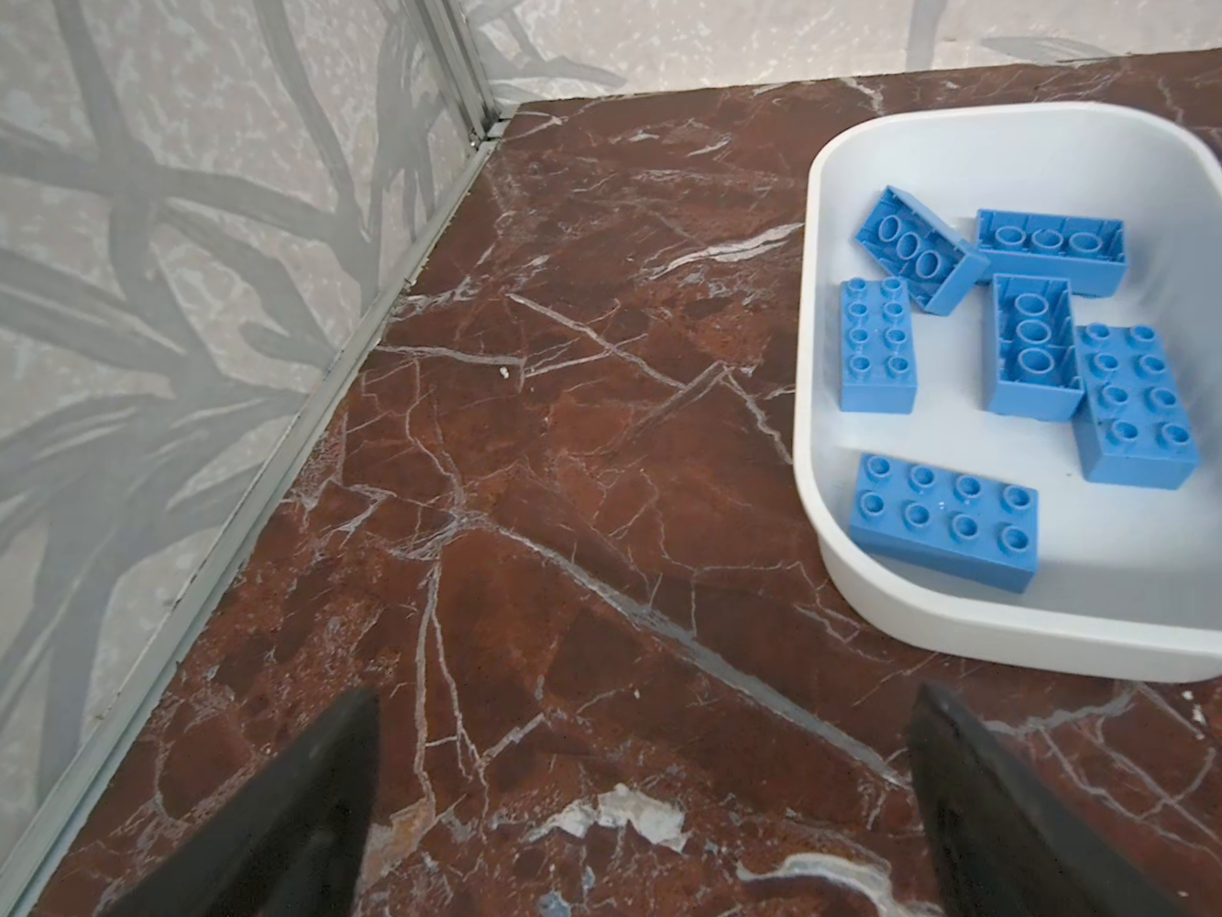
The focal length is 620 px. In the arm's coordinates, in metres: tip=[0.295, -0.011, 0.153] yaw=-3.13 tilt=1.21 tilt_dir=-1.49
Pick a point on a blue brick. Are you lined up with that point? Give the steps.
Blue brick: pixel (935, 518)
Spot straight below the gripper: (719, 860)
Error right in the image ≈ 0.092 m
Error up in the image ≈ 0.092 m
Image right, in the arm's axes = (cos(yaw), sin(yaw)) = (cos(-3.13), sin(-3.13)) = (-1.000, -0.012)
Image up, in the arm's axes = (-sin(yaw), cos(yaw)) = (0.012, -1.000)
Move = error right · image right + error up · image up = 0.092 · (-1.000, -0.012) + 0.092 · (0.012, -1.000) = (-0.091, -0.093) m
New position = tip + move = (0.295, -0.011) + (-0.091, -0.093) = (0.204, -0.104) m
Length of the move = √((-0.091)² + (-0.093)²) = 0.130 m
Lined up (within 0.02 m)? 0.130 ≥ 0.02, so no
